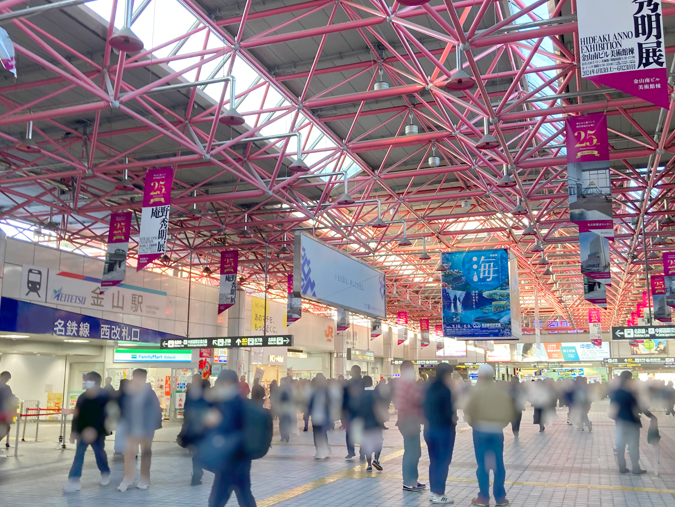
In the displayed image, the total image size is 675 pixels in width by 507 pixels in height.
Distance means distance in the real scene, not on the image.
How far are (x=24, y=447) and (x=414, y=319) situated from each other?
5093 centimetres

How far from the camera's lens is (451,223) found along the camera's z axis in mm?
32448

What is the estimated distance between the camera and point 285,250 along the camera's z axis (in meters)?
37.4

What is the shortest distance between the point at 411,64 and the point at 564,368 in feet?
189

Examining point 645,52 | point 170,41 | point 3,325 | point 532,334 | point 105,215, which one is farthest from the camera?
point 532,334

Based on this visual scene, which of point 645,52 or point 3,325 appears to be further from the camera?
point 3,325

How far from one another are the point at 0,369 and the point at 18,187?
27.6 ft

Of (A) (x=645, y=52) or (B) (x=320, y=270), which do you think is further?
(B) (x=320, y=270)

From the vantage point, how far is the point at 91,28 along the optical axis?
1555cm

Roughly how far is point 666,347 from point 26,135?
6205 centimetres

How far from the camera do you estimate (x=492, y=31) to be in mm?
11982

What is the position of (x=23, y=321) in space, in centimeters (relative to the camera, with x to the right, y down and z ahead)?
(-1170, 254, 2389)

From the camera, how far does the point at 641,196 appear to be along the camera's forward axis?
28741 millimetres

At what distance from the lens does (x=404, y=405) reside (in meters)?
9.79

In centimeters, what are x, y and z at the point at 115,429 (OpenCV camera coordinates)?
(-379, 300, 1095)

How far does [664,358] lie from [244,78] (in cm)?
5473

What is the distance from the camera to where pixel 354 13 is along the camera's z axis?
13.9 metres

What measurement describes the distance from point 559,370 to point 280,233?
4577cm

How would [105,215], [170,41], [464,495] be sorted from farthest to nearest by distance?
[105,215] > [170,41] > [464,495]

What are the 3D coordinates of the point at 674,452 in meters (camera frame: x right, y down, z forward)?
(8.67, 5.11, 16.39)

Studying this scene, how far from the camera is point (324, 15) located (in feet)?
51.0

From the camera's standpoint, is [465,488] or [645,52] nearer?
[645,52]

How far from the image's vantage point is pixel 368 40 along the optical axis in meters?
16.2
